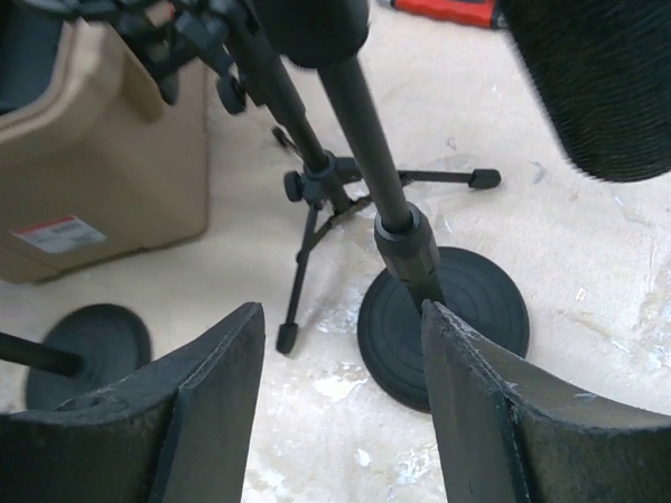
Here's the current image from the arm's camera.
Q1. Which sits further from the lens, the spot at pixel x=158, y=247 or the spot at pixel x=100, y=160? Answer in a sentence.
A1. As for the spot at pixel x=100, y=160 and the spot at pixel x=158, y=247, the farther away is the spot at pixel x=158, y=247.

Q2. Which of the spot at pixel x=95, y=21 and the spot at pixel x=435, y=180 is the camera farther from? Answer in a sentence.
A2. In this photo, of the spot at pixel x=95, y=21 and the spot at pixel x=435, y=180, the more distant one is the spot at pixel x=435, y=180.

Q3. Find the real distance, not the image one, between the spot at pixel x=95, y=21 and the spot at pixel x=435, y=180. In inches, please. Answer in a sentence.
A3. The spot at pixel x=95, y=21 and the spot at pixel x=435, y=180 sit about 9.1in from each other.

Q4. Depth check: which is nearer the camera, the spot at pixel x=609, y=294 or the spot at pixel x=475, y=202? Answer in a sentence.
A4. Depth-wise, of the spot at pixel x=609, y=294 and the spot at pixel x=475, y=202, the nearer is the spot at pixel x=609, y=294.

